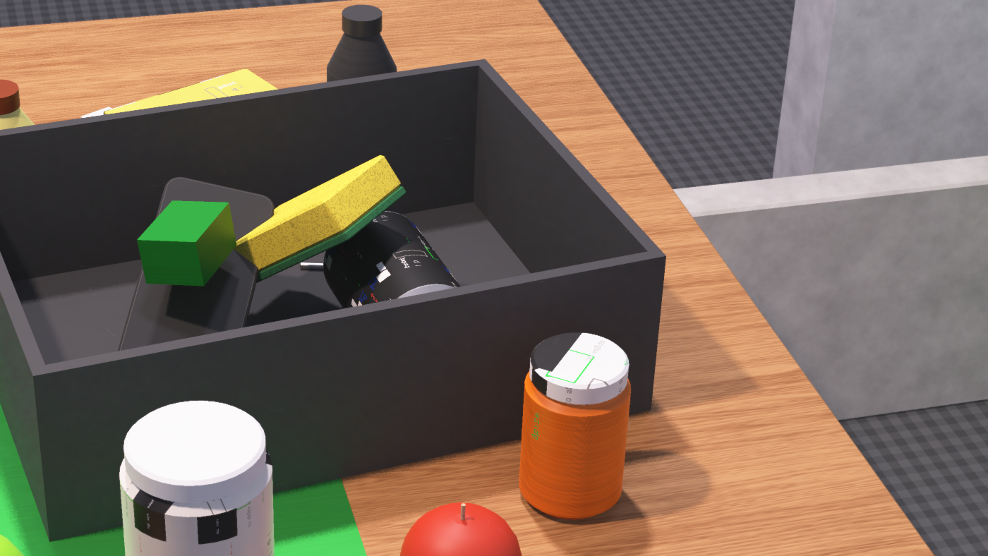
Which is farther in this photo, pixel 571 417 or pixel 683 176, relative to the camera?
pixel 683 176

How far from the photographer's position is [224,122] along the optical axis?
4.699ft

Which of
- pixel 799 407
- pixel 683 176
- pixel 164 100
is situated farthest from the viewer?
pixel 683 176

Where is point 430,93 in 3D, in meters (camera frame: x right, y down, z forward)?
(-0.047, -0.137, 1.488)

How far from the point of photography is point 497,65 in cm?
177.0

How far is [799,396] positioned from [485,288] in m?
0.257

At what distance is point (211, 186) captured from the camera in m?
1.375

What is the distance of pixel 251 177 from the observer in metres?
1.465

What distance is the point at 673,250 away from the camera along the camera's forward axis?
4.956 feet

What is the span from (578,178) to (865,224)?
1378 mm

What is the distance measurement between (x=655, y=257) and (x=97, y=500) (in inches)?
14.76

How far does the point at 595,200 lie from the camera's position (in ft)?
4.379

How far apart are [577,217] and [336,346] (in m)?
0.239

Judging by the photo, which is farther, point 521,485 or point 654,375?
point 654,375

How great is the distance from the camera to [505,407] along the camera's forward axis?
1281 millimetres

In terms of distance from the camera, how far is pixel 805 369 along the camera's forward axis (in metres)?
2.768

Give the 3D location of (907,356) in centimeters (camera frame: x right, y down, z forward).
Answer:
(57.8, 11.0, 280.7)
